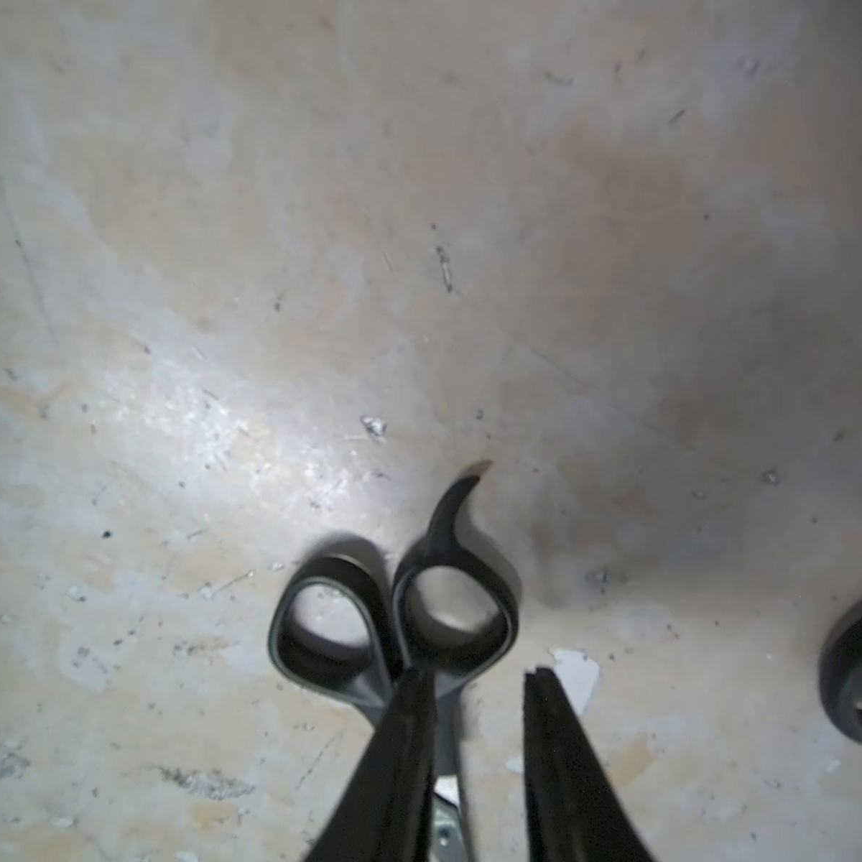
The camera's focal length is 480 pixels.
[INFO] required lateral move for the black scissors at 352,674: left
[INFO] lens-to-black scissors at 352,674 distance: 11.3 centimeters
